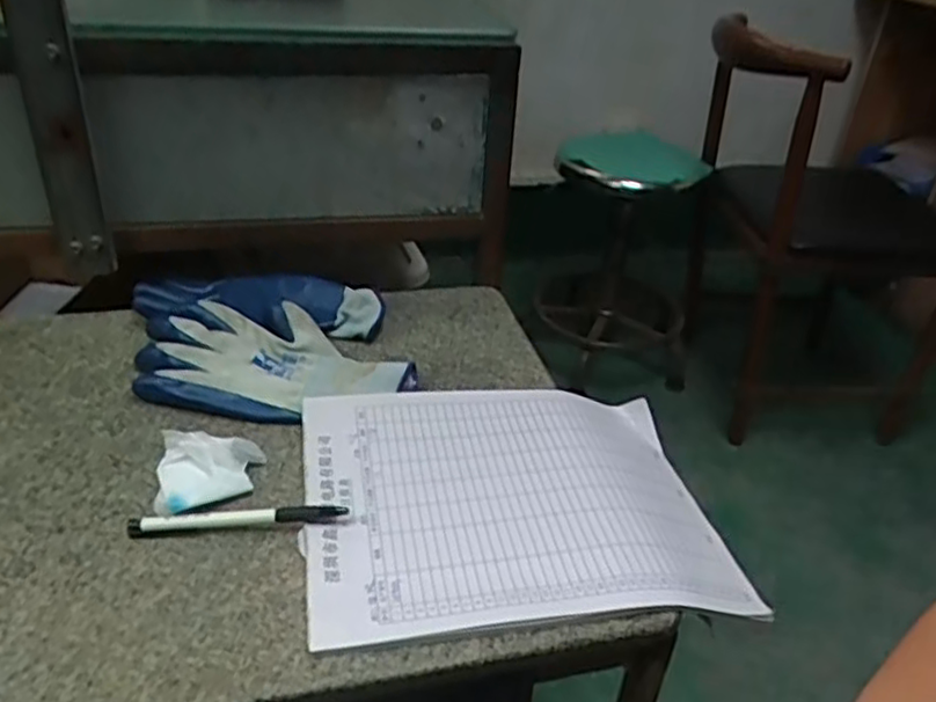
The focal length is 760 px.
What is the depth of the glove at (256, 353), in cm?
60.6
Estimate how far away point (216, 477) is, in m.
0.488
